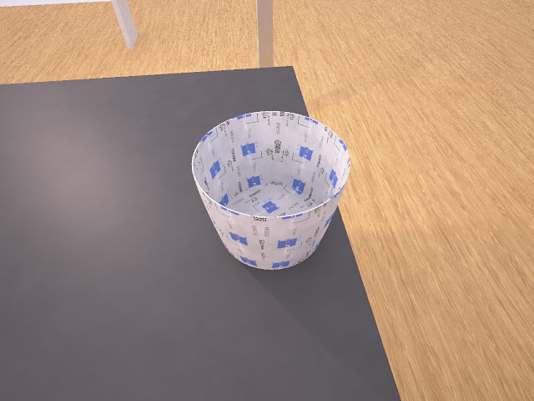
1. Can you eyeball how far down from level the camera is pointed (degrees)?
~49°.
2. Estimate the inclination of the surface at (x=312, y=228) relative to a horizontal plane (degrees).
~84°.
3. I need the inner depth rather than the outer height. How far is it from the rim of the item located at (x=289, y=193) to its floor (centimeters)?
~18 centimetres.
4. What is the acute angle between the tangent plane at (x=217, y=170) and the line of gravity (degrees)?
~7°.
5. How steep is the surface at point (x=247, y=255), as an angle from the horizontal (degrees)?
~82°.
